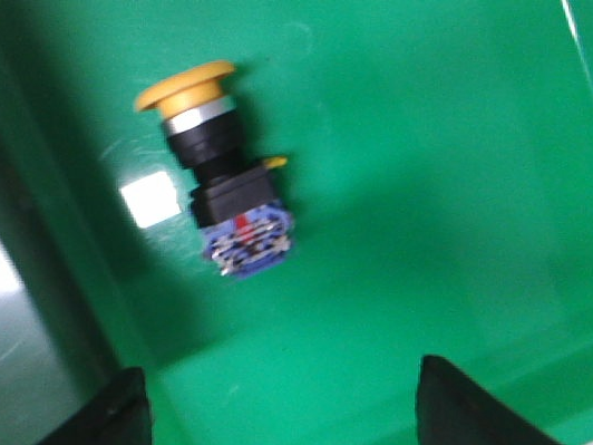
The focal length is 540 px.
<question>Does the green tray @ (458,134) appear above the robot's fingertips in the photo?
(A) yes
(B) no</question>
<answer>(A) yes</answer>
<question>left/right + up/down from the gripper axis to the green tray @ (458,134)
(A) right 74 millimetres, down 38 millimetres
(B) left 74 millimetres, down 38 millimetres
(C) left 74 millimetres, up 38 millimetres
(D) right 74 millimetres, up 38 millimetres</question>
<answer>(D) right 74 millimetres, up 38 millimetres</answer>
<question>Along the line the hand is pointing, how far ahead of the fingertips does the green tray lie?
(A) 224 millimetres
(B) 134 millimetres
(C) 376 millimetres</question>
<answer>(B) 134 millimetres</answer>
